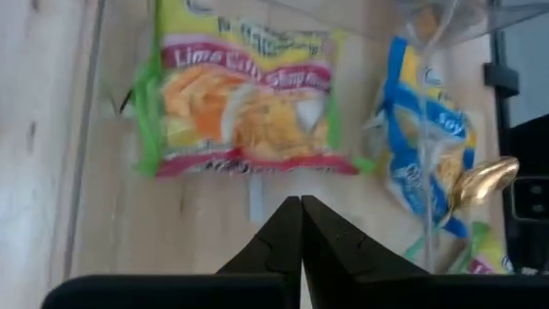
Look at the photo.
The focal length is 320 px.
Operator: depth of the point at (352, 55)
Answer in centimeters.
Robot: I'd estimate 27.3 centimeters.
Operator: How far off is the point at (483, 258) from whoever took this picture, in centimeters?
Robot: Close to 26.4 centimeters.
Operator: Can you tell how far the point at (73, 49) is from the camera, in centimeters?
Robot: About 18.5 centimeters.
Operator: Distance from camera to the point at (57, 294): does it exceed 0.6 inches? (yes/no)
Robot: Yes.
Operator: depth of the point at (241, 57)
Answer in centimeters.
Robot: 16.7 centimeters, roughly.
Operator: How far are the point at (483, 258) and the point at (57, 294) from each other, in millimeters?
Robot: 314 millimeters
